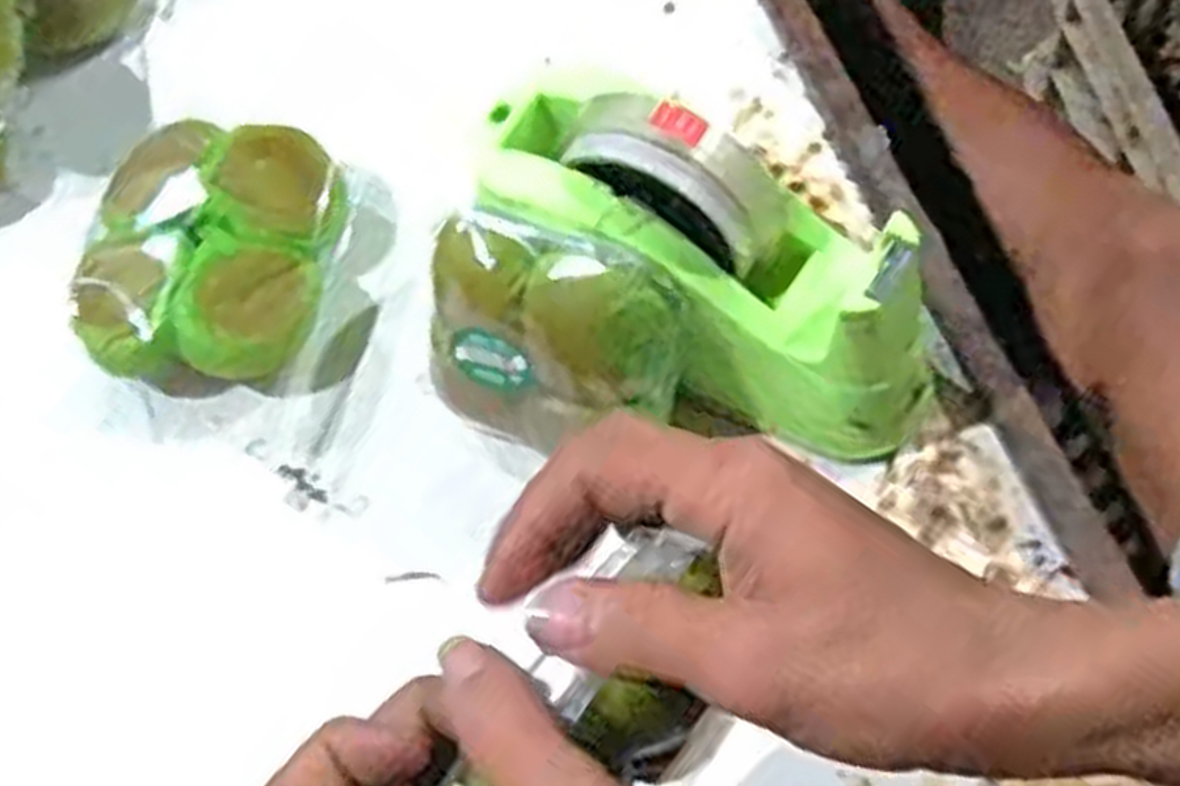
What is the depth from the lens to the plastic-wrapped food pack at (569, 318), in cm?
50.6
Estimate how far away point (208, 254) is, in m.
0.547
